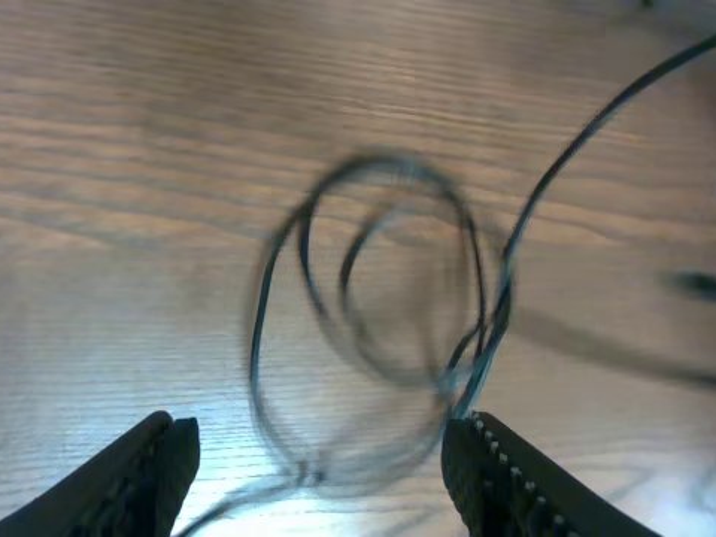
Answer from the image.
What's the distance from my viewpoint to the spot at pixel (674, 509)? Answer in cm. Leave out the unit.

41.4

Estimate depth: the spot at pixel (433, 58). Answer in cm. Leave out the unit.

33.7

Need depth of the spot at pixel (640, 311) from the camera. Answer in cm. Leave out the unit.

40.1

